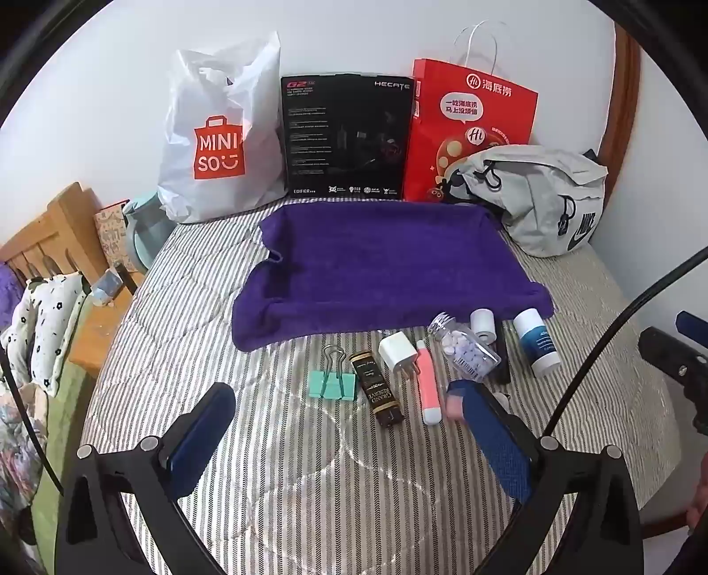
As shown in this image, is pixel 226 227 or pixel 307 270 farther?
pixel 226 227

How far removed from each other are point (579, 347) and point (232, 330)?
433mm

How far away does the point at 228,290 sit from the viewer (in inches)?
13.06

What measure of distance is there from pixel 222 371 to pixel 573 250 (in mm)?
649

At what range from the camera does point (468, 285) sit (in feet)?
1.090

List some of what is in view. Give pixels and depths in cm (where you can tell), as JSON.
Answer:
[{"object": "black-and-gold bar", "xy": [381, 389], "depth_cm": 23.9}, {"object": "wooden headboard", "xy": [49, 230]}, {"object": "red paper bag", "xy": [469, 128], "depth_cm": 34.4}, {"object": "purple towel tray", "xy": [390, 266], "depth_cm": 35.2}, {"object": "clear pill bottle", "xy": [465, 350]}, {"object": "pink-and-white pen", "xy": [428, 389], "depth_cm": 23.7}]

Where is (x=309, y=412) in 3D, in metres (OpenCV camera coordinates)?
(-0.037, 0.096, 0.234)

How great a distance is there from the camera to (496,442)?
0.074 metres

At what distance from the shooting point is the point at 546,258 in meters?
0.390

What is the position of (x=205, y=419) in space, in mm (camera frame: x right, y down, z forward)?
(-49, 38, 78)

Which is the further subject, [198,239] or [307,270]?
[198,239]

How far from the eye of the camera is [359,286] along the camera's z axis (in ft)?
1.075

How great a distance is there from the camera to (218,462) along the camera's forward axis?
0.195 meters

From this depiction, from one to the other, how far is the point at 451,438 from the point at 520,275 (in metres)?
0.231

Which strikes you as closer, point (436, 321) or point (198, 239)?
point (436, 321)

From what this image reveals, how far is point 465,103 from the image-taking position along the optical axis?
0.309 meters

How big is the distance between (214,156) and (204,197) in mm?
79

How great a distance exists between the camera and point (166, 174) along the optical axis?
356 mm
